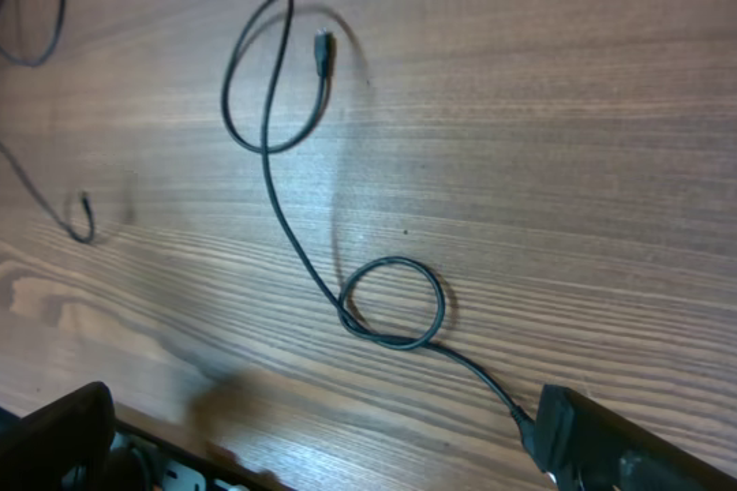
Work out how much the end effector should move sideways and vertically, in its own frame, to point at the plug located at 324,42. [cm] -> 1.1 cm to the left, then 7.2 cm up
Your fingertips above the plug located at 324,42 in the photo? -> no
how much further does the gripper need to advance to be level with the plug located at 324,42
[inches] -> about 14.9 in
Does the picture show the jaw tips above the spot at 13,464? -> yes
